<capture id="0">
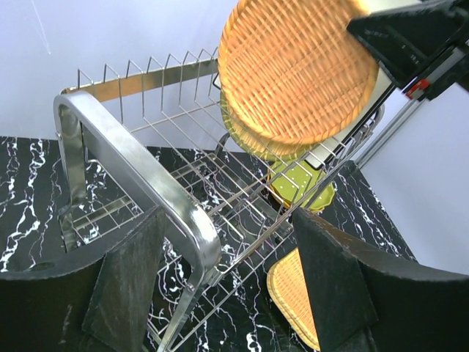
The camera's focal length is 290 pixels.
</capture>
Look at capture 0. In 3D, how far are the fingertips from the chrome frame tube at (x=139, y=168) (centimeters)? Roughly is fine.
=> 8 centimeters
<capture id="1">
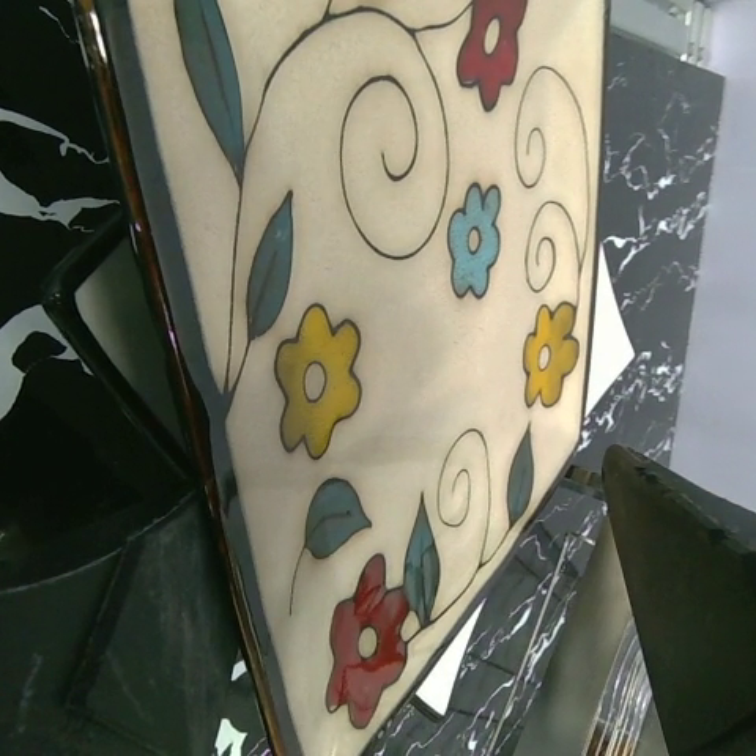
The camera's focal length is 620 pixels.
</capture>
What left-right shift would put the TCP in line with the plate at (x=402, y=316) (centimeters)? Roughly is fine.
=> Left: 1 centimeter
